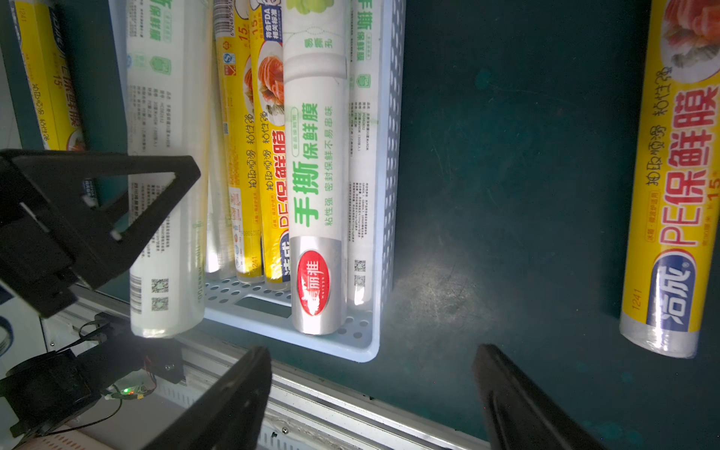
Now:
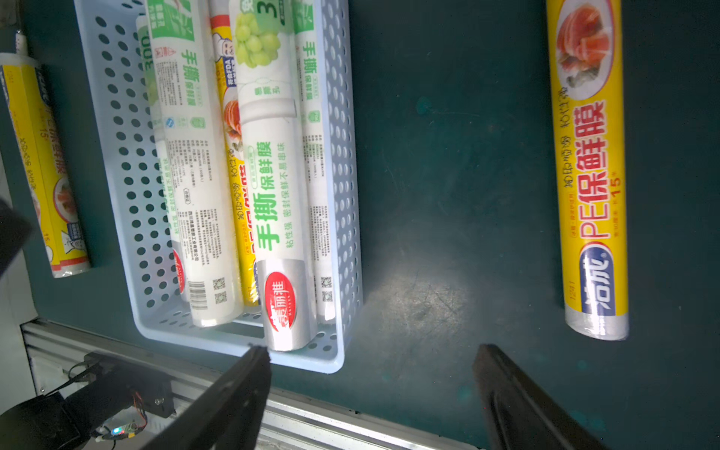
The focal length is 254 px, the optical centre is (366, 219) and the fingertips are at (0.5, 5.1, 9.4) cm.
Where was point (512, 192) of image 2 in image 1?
[574, 187]
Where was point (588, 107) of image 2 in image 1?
[696, 92]
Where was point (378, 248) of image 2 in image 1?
[413, 234]
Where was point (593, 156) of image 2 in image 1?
[693, 151]
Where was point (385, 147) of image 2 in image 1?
[434, 124]
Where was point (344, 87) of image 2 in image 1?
[398, 50]
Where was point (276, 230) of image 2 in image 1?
[316, 205]
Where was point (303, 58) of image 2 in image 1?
[358, 11]
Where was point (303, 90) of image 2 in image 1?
[354, 49]
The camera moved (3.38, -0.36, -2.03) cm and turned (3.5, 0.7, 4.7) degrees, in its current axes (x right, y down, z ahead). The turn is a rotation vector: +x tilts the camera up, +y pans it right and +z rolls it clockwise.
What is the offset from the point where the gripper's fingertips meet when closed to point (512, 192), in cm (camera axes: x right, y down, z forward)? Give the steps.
Match in image 1: (574, 187)
Lens distortion: small
With the camera's turn undone = (574, 187) rotated by (-3.5, -0.7, -4.7) degrees = (565, 186)
Disparity in x = 565 - 512 = 53 px
Pixels from centre = 565 - 366 = 199 px
Depth = (focal length * move right - pixels from centre * move ahead) / disparity = (254 * 3.38 - 199 * (-2.03)) / 53 = (858.52 - (-403.97)) / 53 = 1262.49 / 53 = 23.8 cm
Right of the camera ≈ 13.7 cm
Down from the camera ≈ -2.3 cm
From the fingertips = (right, down, depth) - fingertips = (13.7, -2.3, 23.8) - (0.5, 5.1, 9.4) = (13.2, -7.4, 14.4) cm
Between the fingers? no
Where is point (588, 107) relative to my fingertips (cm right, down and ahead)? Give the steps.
Match in image 1: (696, 92)
Lens distortion: small
With the camera's turn undone = (696, 92) rotated by (-3.5, -0.7, -4.7) degrees = (668, 88)
Disparity in x = 668 - 588 = 80 px
Pixels from centre = 668 - 366 = 302 px
Depth = (focal length * move right - pixels from centre * move ahead) / disparity = (254 * 3.38 - 302 * (-2.03)) / 80 = (858.52 - (-613.06)) / 80 = 1471.58 / 80 = 18.4 cm
Right of the camera ≈ 16.1 cm
Down from the camera ≈ -7.7 cm
From the fingertips = (right, down, depth) - fingertips = (16.1, -7.7, 18.4) - (0.5, 5.1, 9.4) = (15.6, -12.8, 9.0) cm
Between the fingers? no
